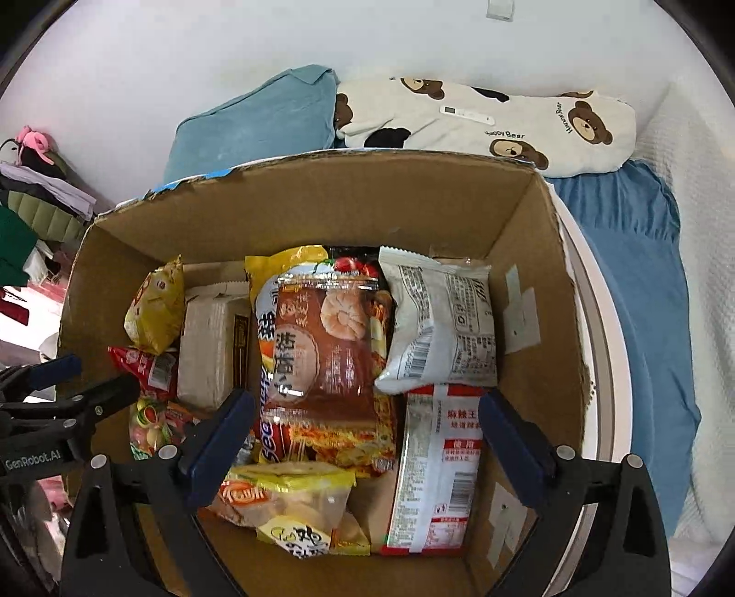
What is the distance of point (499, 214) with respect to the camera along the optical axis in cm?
15.2

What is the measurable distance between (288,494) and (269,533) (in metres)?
0.04

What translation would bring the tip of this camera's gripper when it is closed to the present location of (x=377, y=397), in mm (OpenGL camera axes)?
(6, -13, -28)

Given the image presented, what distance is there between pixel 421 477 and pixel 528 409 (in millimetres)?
86

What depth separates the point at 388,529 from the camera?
0.523 ft

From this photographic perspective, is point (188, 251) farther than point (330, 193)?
Yes

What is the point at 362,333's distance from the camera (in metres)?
0.16

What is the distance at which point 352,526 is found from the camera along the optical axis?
157mm

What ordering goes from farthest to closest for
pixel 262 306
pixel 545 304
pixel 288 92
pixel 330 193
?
pixel 288 92, pixel 262 306, pixel 330 193, pixel 545 304

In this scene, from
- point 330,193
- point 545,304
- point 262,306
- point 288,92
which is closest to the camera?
point 545,304

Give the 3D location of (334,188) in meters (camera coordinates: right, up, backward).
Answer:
(-0.016, 0.068, -0.145)

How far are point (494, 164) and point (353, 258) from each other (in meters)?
0.12

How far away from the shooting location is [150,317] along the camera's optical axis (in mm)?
178

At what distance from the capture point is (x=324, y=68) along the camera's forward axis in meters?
0.66

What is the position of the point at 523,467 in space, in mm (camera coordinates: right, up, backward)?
(47, -46, -66)

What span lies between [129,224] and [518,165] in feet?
0.90

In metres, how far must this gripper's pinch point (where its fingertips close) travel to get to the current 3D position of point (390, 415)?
0.04

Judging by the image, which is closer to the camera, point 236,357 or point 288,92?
point 236,357

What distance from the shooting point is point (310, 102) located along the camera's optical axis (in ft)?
2.25

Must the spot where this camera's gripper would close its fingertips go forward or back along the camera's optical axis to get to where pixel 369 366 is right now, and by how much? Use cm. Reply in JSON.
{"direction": "forward", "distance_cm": 2.6}

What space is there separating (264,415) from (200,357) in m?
0.07

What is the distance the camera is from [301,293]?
169mm

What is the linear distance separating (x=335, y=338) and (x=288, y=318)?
0.104ft

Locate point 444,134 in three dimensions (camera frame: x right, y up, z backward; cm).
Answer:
(22.3, 49.3, -66.3)

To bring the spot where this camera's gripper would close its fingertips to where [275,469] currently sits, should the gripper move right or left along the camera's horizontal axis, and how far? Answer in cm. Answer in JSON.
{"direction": "left", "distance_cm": 4.8}

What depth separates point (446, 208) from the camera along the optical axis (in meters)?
0.16

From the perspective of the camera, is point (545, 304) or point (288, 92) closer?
point (545, 304)
